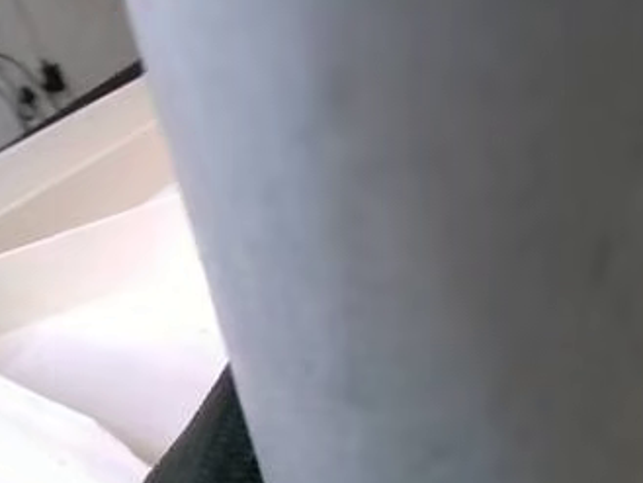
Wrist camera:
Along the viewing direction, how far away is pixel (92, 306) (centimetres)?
34.8 centimetres
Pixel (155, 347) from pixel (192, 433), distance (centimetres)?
25.2 centimetres
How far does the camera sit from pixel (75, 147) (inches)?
15.8 inches
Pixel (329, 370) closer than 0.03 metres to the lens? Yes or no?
No
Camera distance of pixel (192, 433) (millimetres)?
73 millimetres
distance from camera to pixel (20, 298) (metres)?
0.346 metres
